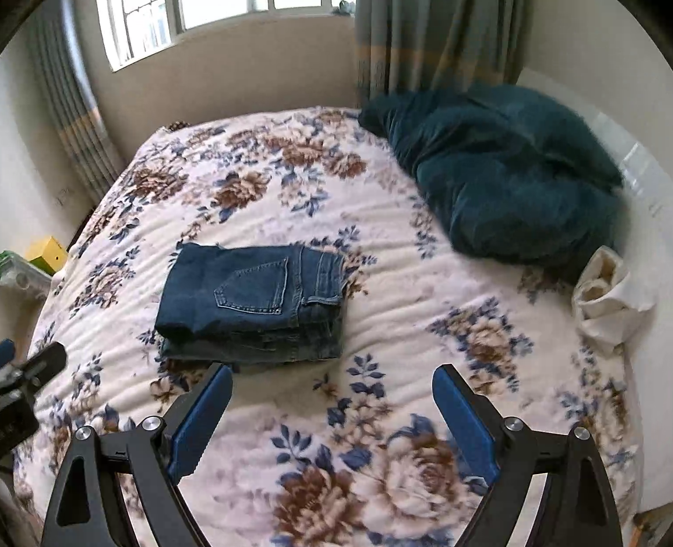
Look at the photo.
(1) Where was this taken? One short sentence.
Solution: It was taken in a room with a bed near a curtained window.
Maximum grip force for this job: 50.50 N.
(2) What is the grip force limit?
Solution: 50.50 N
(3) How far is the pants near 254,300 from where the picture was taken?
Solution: Approx. 35.9 cm
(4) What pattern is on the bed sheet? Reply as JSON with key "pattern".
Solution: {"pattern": "floral"}
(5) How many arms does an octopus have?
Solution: Eight arms
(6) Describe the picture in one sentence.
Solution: Two gripper arms with blue pads reach over a flowered bed holding folded jeans, with a heap of dark teal fabric at the upper right.
